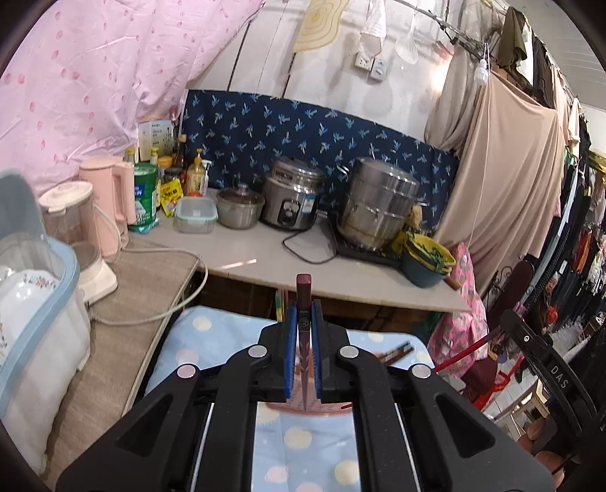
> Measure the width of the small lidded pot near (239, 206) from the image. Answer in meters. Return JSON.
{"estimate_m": 0.171}
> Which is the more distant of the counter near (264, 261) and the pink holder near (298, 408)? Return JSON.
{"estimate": "counter"}
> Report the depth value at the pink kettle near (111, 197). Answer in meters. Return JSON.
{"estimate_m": 0.413}
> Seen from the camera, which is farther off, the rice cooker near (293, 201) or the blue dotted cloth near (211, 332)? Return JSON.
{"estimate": "rice cooker"}
